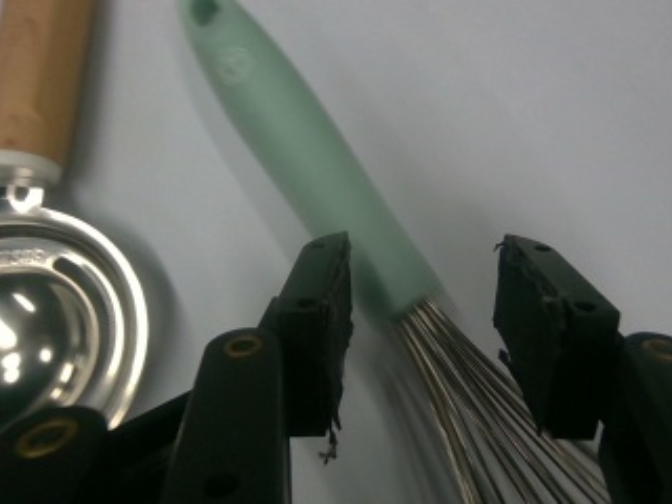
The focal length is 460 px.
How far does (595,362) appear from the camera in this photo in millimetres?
69

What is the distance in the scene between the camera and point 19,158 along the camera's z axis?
0.409 ft

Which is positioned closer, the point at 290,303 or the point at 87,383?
the point at 290,303

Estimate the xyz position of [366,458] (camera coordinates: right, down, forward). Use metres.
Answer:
(0.009, 0.057, 0.126)

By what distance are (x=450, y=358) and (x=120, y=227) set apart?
0.10m

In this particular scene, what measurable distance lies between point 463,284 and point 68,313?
0.365ft

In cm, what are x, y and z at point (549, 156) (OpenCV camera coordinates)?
(7.4, -3.3, 15.2)

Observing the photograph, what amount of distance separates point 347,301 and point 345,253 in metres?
0.01

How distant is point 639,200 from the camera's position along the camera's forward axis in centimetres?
14.9

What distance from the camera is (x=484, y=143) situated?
15.2 centimetres

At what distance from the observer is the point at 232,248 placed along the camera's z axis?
0.14m

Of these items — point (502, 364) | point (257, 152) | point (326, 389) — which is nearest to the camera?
point (326, 389)

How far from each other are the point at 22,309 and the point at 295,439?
80 mm

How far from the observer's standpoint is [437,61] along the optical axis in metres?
0.16

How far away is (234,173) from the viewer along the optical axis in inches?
5.79

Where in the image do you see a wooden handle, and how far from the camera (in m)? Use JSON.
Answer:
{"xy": [36, 80], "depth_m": 0.131}

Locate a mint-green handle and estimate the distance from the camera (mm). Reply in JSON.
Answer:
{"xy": [313, 158], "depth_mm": 134}

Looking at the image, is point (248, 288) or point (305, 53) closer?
point (248, 288)

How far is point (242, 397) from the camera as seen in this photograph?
2.35 inches
